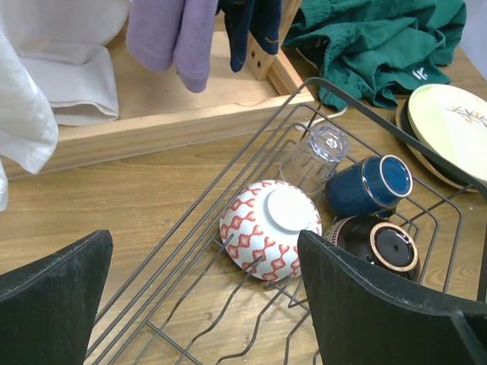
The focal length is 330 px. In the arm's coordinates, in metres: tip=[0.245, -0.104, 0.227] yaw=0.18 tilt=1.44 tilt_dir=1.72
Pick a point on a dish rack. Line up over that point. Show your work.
Dish rack: at (168, 337)
Going straight down, the gripper lands at: (163, 327)
Error right in the picture ≈ 0.004 m
Error up in the picture ≈ -0.010 m
Picture right, in the arm's axes = (cos(yaw), sin(yaw)) = (cos(0.18), sin(0.18)) = (0.984, 0.179)
Picture up, in the arm's axes = (-sin(yaw), cos(yaw)) = (-0.179, 0.984)
Move = error right · picture right + error up · picture up = 0.004 · (0.984, 0.179) + (-0.010) · (-0.179, 0.984) = (0.006, -0.009) m
Target = tip + move = (0.245, -0.104) + (0.006, -0.009) = (0.251, -0.113) m
Distance to move = √(0.006² + (-0.009)²) = 0.011 m
Lined up before moving (within 0.02 m)? 0.011 < 0.02, so yes
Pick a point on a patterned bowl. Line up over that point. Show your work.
Patterned bowl: at (262, 224)
Going straight down, the gripper lands at: (163, 327)
Error right in the picture ≈ 0.083 m
Error up in the picture ≈ 0.087 m
Picture right, in the arm's axes = (cos(yaw), sin(yaw)) = (cos(0.18), sin(0.18)) = (0.984, 0.179)
Picture up, in the arm's axes = (-sin(yaw), cos(yaw)) = (-0.179, 0.984)
Move = error right · picture right + error up · picture up = 0.083 · (0.984, 0.179) + 0.087 · (-0.179, 0.984) = (0.066, 0.100) m
Target = tip + move = (0.245, -0.104) + (0.066, 0.100) = (0.311, -0.004) m
Distance to move = √(0.066² + 0.100²) = 0.120 m
Lined up before moving (within 0.02 m)? 0.120 ≥ 0.02, so no
